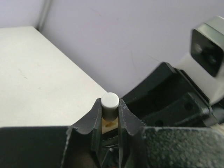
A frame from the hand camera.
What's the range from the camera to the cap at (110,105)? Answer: ~11.7 cm
